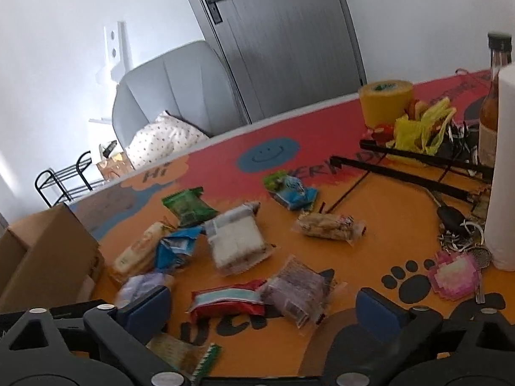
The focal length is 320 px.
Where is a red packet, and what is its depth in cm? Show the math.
Position in the image: (229, 301)
Opposite edges: (224, 287), (227, 315)
Size in the image = √((227 - 224)² + (315 - 287)²) = 28 px
Physical size ≈ 2.4 cm
Distance = focal length × physical size / size in the image = 320 × 2.4 / 28 = 27.4 cm
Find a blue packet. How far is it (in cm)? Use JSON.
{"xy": [176, 250], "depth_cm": 30.4}
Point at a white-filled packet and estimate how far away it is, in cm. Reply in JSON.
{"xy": [237, 246], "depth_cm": 28.7}
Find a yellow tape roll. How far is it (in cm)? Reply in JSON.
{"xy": [385, 102], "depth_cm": 37.0}
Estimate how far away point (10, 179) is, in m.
2.200
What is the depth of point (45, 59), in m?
1.627
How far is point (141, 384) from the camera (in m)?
0.054
